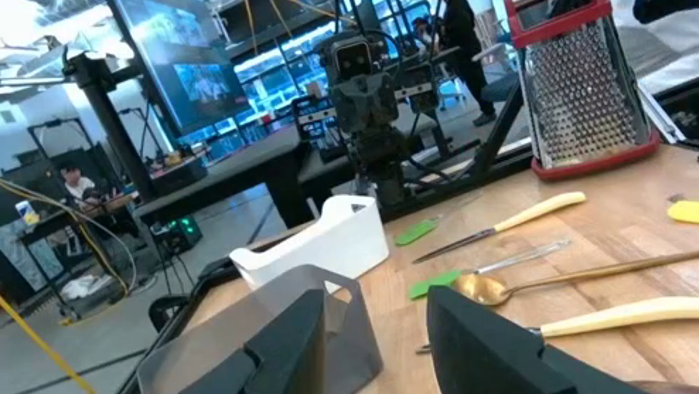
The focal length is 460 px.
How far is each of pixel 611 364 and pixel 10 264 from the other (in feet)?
18.600

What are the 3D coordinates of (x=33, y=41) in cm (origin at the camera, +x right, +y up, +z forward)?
(-297.6, 145.7, 422.6)

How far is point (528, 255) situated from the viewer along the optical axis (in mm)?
483

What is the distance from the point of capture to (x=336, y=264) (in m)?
0.581

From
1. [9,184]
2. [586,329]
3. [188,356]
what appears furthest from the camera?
[9,184]

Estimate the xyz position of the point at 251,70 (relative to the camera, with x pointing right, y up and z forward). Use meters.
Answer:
(-1.011, 1.289, 4.716)

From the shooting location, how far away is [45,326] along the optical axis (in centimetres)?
422.2

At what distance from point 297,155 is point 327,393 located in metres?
0.835

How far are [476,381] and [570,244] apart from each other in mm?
444

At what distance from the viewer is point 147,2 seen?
3.623 ft

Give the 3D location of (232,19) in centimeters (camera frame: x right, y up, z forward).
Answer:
(-118.7, 179.2, 468.0)

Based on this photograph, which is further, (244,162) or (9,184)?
(9,184)

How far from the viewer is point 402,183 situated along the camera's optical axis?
76.7cm

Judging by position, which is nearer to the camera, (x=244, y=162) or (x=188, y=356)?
(x=188, y=356)

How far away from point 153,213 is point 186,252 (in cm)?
354.5

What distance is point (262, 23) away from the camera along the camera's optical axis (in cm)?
470.4

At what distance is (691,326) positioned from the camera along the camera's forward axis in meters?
0.315

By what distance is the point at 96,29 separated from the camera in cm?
435.8

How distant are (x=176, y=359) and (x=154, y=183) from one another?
826mm

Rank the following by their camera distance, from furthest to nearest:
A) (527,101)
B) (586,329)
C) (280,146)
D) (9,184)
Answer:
(9,184)
(280,146)
(527,101)
(586,329)

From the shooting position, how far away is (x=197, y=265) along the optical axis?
393.3 cm

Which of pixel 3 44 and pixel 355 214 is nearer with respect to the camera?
pixel 355 214

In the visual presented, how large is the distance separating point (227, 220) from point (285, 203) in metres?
4.184
